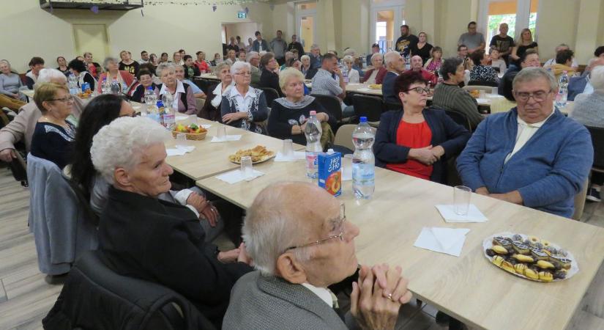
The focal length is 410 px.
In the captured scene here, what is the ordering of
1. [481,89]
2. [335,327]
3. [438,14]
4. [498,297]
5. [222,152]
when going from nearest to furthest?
[335,327], [498,297], [222,152], [481,89], [438,14]

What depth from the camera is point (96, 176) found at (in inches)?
76.7

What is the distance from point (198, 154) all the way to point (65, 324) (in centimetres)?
183

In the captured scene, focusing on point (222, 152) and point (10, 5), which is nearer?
point (222, 152)

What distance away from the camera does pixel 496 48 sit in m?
9.10

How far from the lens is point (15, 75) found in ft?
28.1

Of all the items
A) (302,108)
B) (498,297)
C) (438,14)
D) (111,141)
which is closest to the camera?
(498,297)

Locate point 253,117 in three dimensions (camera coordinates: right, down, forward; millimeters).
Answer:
(-476, -465, 4035)

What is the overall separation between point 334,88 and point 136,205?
163 inches

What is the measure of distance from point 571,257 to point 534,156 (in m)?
0.94

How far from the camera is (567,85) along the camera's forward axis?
4637mm

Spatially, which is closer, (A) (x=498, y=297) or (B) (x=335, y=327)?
(B) (x=335, y=327)

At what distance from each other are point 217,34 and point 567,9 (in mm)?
10455

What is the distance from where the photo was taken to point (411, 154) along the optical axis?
2637 millimetres

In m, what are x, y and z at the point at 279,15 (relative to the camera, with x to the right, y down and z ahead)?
(-0.83, -5.45, 15.00)

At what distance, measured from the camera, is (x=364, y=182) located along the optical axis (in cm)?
194

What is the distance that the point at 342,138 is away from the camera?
10.2 feet

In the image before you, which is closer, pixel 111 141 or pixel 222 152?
pixel 111 141

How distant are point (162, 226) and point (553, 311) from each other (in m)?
1.14

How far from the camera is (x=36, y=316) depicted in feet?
7.79

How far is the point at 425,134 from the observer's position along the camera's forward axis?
273 centimetres

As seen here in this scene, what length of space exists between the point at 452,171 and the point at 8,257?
335cm

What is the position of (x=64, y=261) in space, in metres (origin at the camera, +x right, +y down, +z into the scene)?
(-1.51, 0.61, 2.60)
